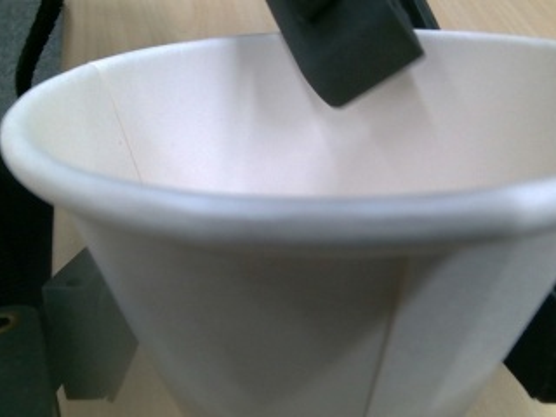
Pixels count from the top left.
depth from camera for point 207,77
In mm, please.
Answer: 119 mm.
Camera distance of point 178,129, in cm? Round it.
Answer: 11 cm, roughly.
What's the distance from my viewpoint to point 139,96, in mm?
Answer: About 99 mm from the camera.
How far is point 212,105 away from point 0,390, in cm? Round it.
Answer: Just about 9 cm.
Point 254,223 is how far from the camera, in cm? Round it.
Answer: Around 4 cm.
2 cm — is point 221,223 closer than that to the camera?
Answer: no
